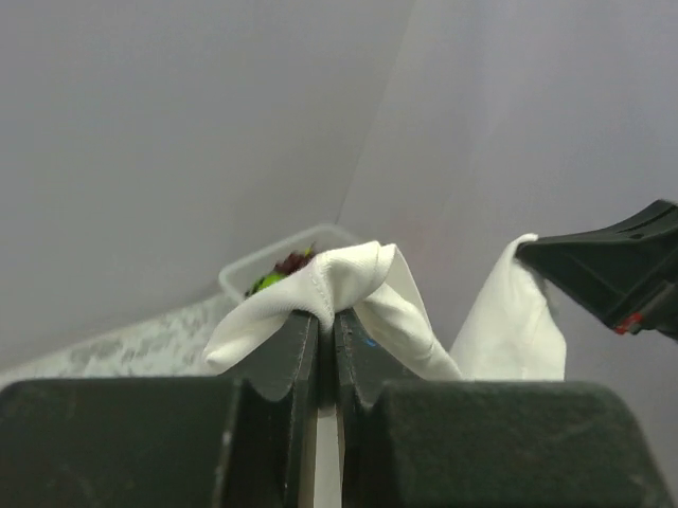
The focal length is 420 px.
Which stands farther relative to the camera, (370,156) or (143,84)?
(370,156)

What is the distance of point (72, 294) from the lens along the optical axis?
25.48 inches

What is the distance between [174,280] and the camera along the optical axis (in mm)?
784

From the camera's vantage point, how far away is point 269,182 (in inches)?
31.59

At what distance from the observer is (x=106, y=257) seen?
65.0 cm

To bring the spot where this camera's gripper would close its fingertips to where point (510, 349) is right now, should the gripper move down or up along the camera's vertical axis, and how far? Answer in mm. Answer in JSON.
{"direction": "down", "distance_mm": 50}

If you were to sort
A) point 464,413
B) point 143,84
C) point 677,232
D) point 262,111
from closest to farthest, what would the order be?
point 464,413, point 677,232, point 143,84, point 262,111

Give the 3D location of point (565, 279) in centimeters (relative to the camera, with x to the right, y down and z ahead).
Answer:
(18.0, 1.7, 31.6)

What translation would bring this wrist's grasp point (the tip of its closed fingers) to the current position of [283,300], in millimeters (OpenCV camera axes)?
(-13, -5, -24)

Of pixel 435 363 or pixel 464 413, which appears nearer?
pixel 464 413

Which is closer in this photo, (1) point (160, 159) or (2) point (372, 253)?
(2) point (372, 253)

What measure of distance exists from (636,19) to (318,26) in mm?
450

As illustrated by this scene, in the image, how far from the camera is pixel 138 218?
0.648 m

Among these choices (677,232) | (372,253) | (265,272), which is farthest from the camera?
(265,272)

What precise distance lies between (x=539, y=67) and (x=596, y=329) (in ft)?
1.466

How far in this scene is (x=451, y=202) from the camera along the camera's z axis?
824 millimetres

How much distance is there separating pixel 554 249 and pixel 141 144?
533 millimetres

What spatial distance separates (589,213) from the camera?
662mm

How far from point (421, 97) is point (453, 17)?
5.72 inches

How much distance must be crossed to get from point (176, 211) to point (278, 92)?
0.851 ft

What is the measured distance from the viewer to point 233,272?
77.0 cm

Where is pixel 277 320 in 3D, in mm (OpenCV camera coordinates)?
(-17, 19, 130)

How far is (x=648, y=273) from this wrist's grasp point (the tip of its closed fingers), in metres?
0.273

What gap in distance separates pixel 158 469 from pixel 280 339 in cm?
7.2

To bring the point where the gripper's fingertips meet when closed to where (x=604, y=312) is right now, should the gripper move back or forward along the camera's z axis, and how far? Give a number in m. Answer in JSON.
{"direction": "forward", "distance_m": 0.159}

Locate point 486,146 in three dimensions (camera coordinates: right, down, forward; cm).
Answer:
(28.2, -20.1, 74.7)

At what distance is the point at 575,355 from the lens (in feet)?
2.425
